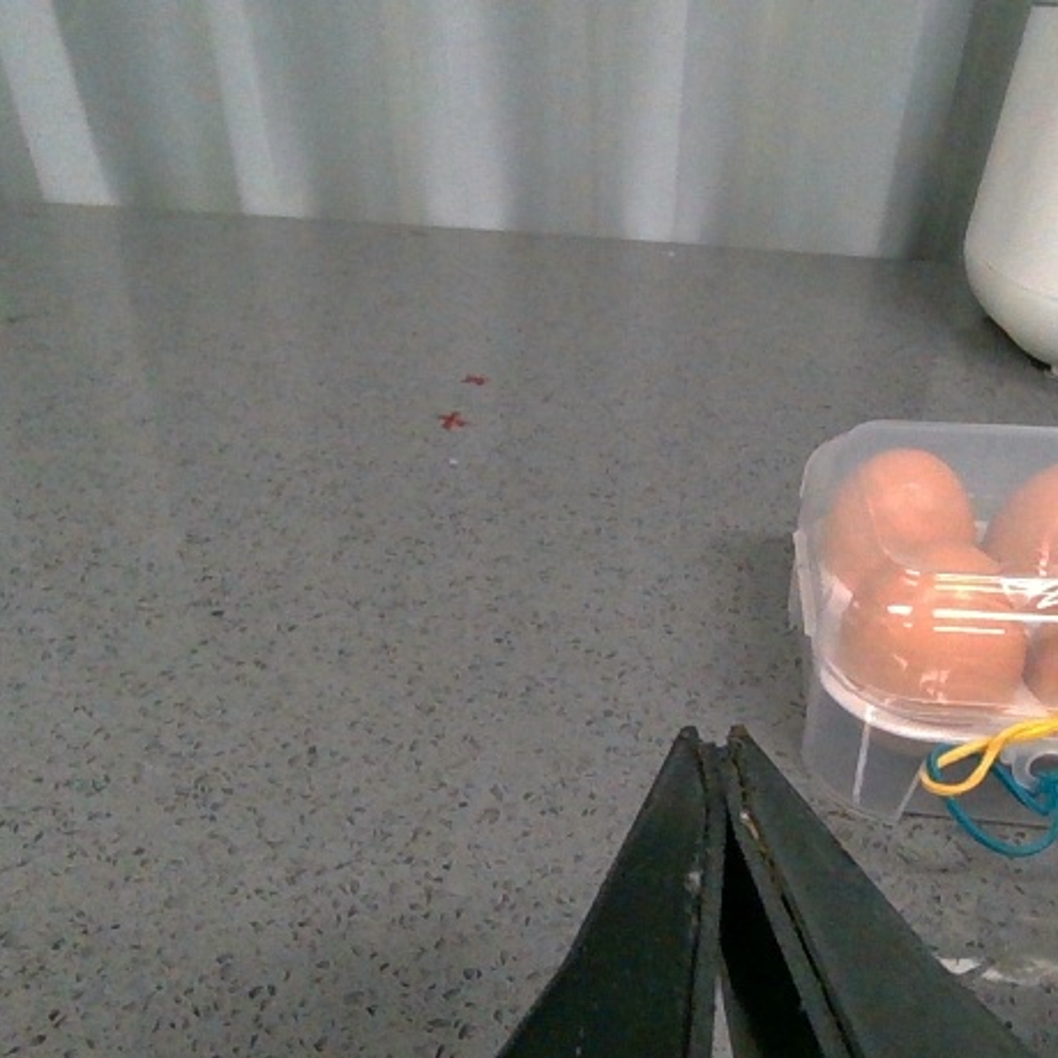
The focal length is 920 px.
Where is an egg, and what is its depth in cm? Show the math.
Location: (932, 632)
Endpoints: (840, 625), (1019, 625)
Apparent size = 1019 - 840 = 179 px
Actual size ≈ 3.9 cm
Distance from the camera = focal length × actual size / apparent size = 920 × 3.9 / 179 = 20.0 cm
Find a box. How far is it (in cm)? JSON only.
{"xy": [1024, 582], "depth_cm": 21.0}
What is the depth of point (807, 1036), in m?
0.063
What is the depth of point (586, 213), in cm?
70.1
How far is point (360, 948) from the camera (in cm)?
18.8
